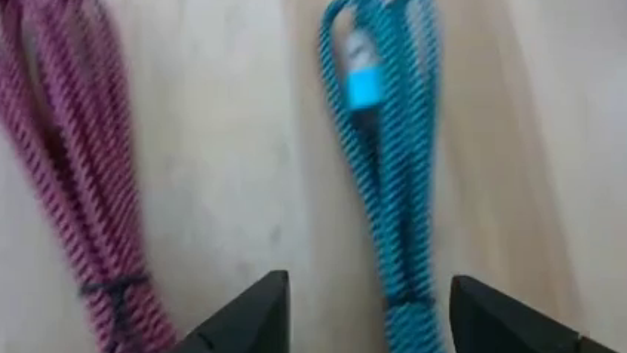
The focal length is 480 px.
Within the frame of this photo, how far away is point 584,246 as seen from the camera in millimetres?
143

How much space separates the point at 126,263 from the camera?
106 mm

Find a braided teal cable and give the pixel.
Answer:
(381, 221)

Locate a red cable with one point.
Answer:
(77, 192)

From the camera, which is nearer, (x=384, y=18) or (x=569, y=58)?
(x=384, y=18)

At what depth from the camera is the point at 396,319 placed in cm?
11.3

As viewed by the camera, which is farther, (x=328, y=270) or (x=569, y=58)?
(x=569, y=58)

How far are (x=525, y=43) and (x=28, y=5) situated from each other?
0.470ft

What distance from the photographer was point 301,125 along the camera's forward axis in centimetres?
13.4

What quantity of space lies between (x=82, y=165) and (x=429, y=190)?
3.28 inches

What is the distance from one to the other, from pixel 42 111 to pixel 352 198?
0.256ft

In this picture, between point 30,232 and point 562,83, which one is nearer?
point 30,232

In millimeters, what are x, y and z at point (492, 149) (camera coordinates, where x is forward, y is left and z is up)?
(145, -55, 8)

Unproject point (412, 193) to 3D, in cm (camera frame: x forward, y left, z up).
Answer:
(12.2, -2.5, -0.4)

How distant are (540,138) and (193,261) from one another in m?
0.111

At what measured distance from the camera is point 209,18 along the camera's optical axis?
0.137 m

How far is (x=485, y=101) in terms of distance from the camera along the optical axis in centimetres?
15.0

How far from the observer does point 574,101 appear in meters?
0.157

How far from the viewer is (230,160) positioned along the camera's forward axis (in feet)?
0.417
